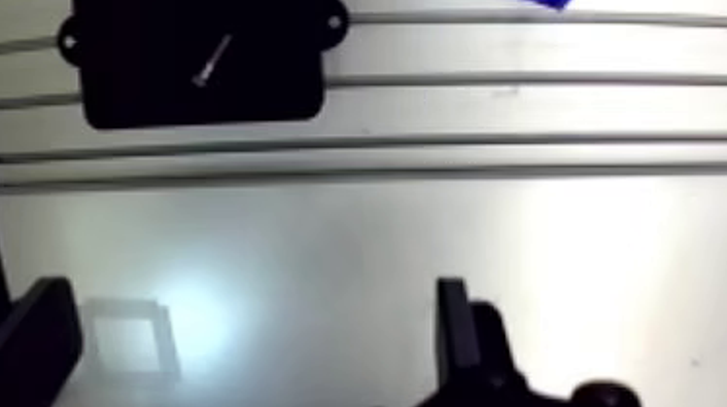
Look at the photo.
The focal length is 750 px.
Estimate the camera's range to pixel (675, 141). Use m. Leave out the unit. 0.595
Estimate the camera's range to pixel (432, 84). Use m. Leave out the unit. 0.591
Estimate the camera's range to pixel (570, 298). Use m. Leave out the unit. 0.633
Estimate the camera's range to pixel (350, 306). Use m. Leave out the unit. 0.642
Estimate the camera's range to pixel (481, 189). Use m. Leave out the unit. 0.603
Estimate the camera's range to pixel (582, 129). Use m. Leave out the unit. 0.594
